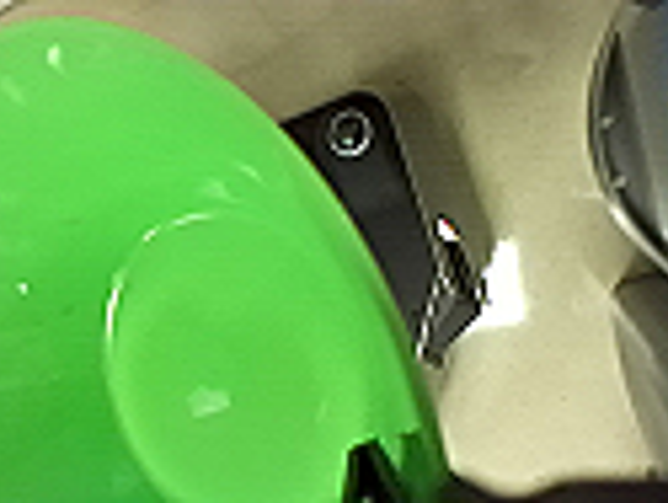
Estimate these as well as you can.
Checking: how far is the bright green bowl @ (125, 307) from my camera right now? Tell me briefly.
Around 188mm.
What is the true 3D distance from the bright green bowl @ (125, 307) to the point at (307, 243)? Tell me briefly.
Best guess: 80mm.
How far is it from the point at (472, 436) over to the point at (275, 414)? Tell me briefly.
roughly 816mm
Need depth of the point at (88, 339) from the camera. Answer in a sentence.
Its depth is about 188mm.
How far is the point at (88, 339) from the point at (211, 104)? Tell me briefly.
Around 106mm.
